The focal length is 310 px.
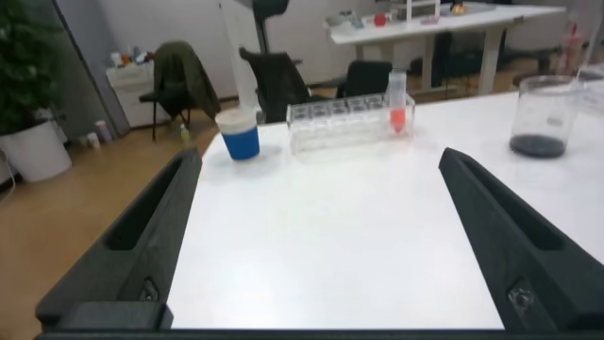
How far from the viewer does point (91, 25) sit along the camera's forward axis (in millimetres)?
2838

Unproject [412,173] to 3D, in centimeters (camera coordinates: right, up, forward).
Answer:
(18.5, -0.7, 48.3)

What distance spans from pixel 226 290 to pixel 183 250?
10.0 centimetres

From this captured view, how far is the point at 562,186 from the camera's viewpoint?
15.98 inches

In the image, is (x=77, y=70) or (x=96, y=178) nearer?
(x=96, y=178)

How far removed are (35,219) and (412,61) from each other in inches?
141.36

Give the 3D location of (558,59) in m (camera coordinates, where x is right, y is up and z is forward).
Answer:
(2.596, 1.079, 2.993)

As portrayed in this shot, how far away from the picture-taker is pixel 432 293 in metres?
0.304

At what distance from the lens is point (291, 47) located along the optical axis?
3290mm

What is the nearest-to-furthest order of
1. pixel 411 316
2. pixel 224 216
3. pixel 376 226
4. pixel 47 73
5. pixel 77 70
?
pixel 411 316 → pixel 376 226 → pixel 224 216 → pixel 47 73 → pixel 77 70

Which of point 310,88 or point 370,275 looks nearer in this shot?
point 370,275

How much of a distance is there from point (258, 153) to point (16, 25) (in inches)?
101.05

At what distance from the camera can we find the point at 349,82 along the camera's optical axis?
116.1 cm

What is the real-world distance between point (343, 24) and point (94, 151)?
2435 millimetres

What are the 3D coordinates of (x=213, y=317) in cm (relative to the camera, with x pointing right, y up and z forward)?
(-8.7, -15.6, 31.7)

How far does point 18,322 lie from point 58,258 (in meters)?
0.368

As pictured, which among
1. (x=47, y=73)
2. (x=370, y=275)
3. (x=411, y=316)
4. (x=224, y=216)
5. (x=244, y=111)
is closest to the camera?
(x=411, y=316)

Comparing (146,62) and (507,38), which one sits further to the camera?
(507,38)

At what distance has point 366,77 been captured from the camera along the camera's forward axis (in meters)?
1.194

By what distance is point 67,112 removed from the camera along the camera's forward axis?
2.839 m

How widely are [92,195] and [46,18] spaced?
1602 mm

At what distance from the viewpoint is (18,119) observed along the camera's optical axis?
2.160 m

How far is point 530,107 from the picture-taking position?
0.436 meters
